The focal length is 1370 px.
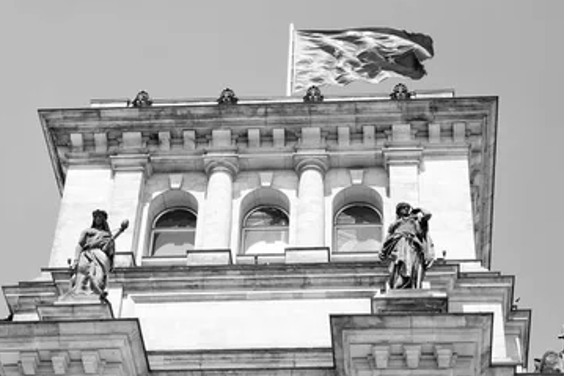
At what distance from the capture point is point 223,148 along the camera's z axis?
33.6 metres

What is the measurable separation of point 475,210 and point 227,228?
7.55 metres

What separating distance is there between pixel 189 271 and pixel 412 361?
682 centimetres

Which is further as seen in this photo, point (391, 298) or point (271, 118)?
point (271, 118)

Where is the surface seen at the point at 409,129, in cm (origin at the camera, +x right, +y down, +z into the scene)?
(310, -142, 3345)

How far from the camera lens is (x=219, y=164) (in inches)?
1307

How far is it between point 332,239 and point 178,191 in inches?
157

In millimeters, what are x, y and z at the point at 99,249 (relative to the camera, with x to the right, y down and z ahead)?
(-3691, 1241, 27832)

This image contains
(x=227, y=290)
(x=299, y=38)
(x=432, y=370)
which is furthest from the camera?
(x=299, y=38)

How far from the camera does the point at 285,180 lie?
109ft

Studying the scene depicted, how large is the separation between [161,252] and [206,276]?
291 cm

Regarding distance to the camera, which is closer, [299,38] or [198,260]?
[198,260]

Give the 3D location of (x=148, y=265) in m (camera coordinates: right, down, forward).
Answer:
(-2.96, 1.71, 30.49)

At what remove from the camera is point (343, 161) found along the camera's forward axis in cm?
3343

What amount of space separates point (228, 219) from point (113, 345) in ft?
24.4

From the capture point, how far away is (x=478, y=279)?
29.4 metres

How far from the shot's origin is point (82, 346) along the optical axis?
25.1 metres

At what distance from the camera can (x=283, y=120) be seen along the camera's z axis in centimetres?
3365

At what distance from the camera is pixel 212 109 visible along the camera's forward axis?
33.9 meters

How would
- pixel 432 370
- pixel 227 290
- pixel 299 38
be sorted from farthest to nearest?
pixel 299 38
pixel 227 290
pixel 432 370

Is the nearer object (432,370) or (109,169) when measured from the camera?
(432,370)

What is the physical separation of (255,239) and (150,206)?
8.71ft

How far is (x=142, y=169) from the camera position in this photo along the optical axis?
3339 cm
